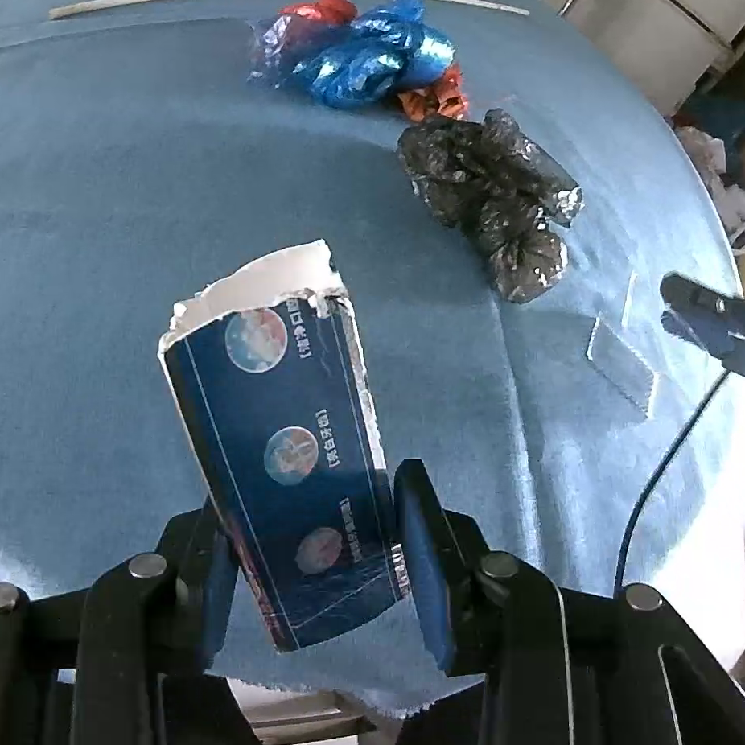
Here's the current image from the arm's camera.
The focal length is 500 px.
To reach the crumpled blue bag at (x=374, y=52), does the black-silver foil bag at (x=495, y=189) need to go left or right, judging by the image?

left

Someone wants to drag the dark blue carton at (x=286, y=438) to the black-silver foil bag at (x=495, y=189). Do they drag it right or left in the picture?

right

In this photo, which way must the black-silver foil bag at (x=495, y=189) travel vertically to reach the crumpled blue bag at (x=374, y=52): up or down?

up

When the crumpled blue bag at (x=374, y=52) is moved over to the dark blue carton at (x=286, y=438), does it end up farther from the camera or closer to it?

closer

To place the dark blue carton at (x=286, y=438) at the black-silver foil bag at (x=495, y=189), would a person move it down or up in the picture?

up

